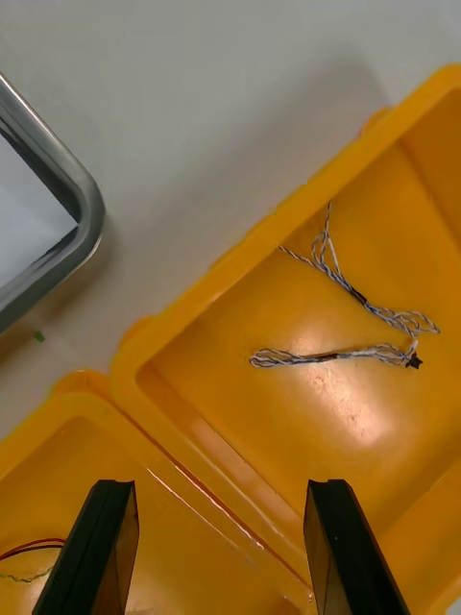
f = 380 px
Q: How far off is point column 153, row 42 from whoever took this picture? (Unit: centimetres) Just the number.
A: 25.3
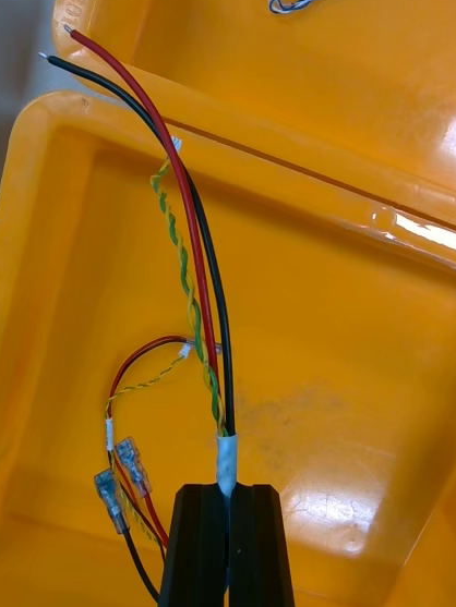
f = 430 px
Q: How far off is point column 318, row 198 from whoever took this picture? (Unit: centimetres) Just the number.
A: 19.5
